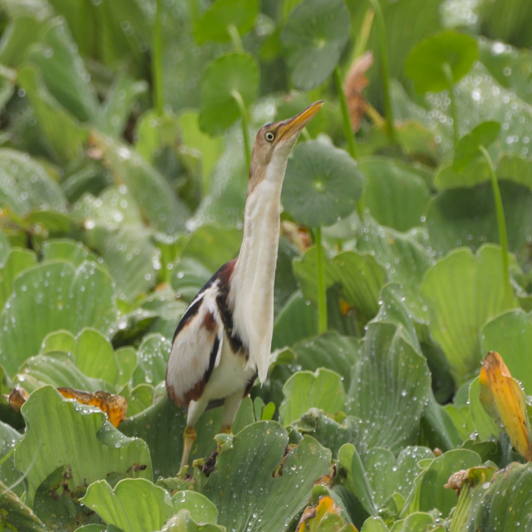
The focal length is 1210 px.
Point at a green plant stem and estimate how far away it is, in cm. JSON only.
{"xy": [499, 219], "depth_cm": 106.6}
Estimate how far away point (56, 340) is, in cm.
106.2
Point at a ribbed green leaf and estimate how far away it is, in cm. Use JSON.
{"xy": [74, 442], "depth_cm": 88.8}
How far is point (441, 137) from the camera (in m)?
1.383
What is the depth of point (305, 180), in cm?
103.6
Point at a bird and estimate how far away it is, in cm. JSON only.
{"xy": [235, 297], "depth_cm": 86.3}
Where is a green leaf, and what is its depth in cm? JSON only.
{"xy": [465, 303], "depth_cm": 108.5}
